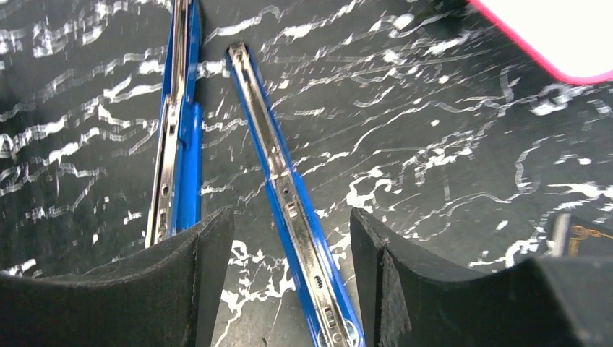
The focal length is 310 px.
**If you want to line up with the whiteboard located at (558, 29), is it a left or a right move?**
right

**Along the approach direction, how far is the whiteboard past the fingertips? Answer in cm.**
15.4

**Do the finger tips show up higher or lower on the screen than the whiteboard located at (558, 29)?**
lower

